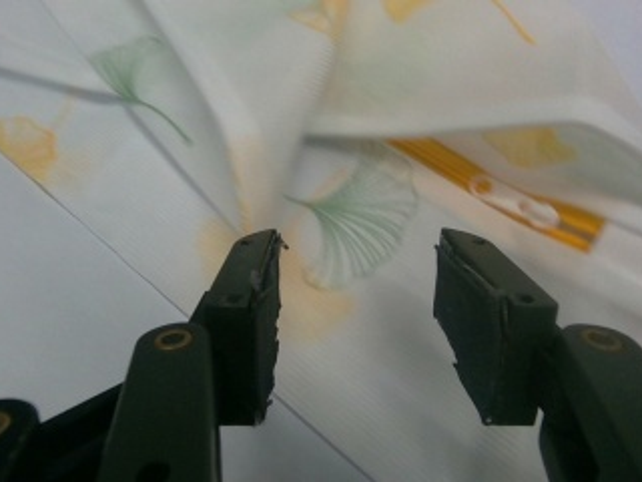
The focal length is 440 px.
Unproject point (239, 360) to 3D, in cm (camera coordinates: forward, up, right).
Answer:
(7.2, -2.0, -1.3)

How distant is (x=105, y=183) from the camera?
0.520ft

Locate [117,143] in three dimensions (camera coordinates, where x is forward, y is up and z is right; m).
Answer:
(0.166, 0.037, -0.078)

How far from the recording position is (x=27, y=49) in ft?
0.635

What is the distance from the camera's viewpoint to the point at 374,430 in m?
0.117

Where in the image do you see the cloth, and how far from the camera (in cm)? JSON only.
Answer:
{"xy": [199, 111], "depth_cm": 16.3}

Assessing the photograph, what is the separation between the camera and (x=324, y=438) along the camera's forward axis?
0.118 meters

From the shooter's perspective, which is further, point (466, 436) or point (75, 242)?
point (75, 242)

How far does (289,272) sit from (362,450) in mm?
55

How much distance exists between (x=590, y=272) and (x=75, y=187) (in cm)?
17.0

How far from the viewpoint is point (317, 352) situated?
127 millimetres

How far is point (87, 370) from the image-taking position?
131mm

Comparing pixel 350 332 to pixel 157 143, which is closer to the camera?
pixel 350 332

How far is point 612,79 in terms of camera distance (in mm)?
153

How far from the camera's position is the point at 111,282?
14.2 cm

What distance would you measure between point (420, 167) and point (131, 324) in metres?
0.101

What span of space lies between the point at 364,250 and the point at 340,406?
0.047 meters

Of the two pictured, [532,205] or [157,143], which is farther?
[157,143]
